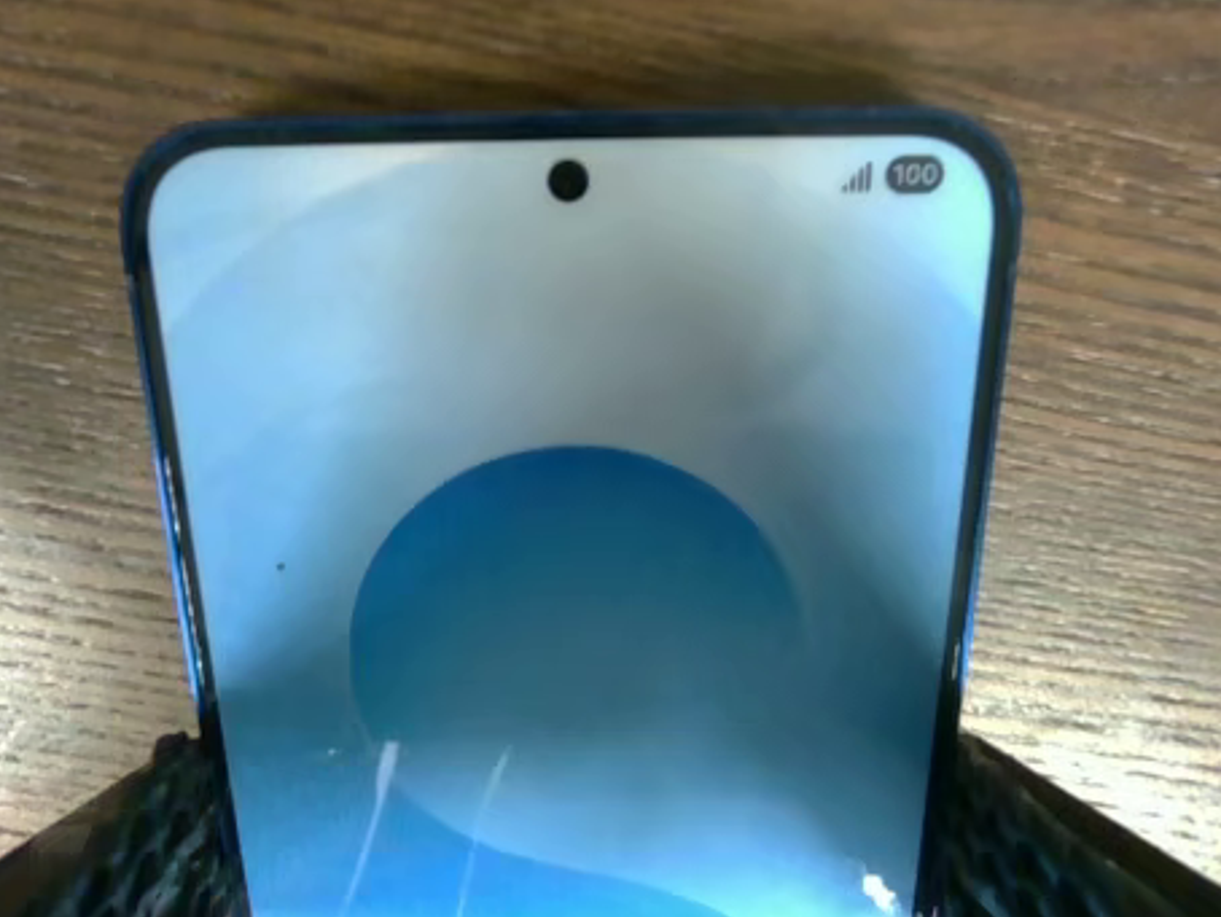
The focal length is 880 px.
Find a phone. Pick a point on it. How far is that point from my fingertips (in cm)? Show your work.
Where the fingertips would meet: pixel (579, 786), depth ≈ 9.5 cm
Phone: pixel (576, 356), depth ≈ 7.4 cm
Forward = object depth - fingertip depth = 7.4 - 9.5 = -2.1 cm
Right of the fingertips ≈ 0.0 cm
Down from the fingertips ≈ -4.4 cm
Distance = √(forward² + right² + down²) = √((-2.1)² + 0.0² + (-4.4)²) = 4.9 cm
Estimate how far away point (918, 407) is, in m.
0.07
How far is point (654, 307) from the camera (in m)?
0.07
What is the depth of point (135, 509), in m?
0.09
